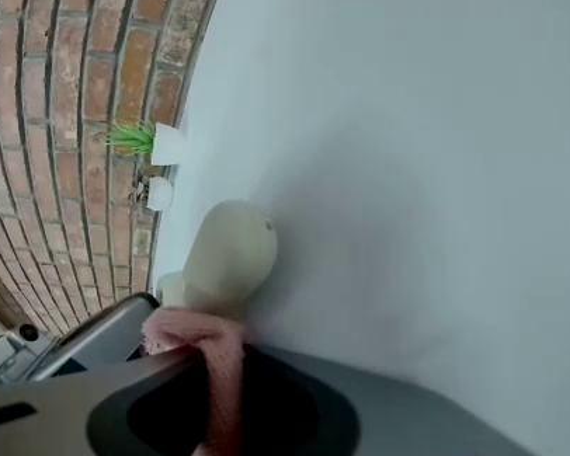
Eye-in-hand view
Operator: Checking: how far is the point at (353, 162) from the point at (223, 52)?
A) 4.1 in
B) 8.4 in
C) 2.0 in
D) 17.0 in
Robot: B
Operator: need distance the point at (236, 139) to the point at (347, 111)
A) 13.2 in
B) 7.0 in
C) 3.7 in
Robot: C
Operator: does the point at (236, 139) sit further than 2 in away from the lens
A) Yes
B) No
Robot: A
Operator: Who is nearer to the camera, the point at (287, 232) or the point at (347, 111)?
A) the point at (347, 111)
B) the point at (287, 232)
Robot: A
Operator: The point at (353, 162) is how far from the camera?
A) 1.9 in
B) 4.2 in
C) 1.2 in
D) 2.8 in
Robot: D
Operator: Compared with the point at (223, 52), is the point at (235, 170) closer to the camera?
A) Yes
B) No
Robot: A
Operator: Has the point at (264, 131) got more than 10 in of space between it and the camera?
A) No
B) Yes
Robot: A
